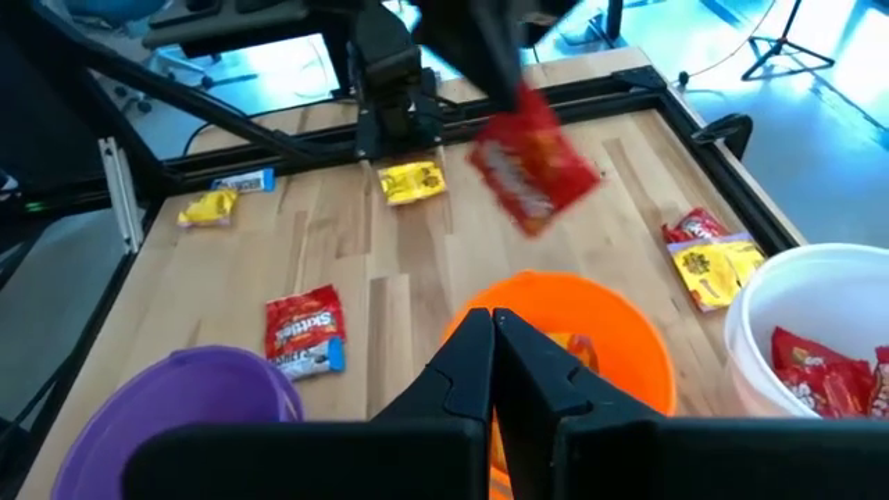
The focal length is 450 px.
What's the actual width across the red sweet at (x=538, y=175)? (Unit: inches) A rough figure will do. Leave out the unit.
3
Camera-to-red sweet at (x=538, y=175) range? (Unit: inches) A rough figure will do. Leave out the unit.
10
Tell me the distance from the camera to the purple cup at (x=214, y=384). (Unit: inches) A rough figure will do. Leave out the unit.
14
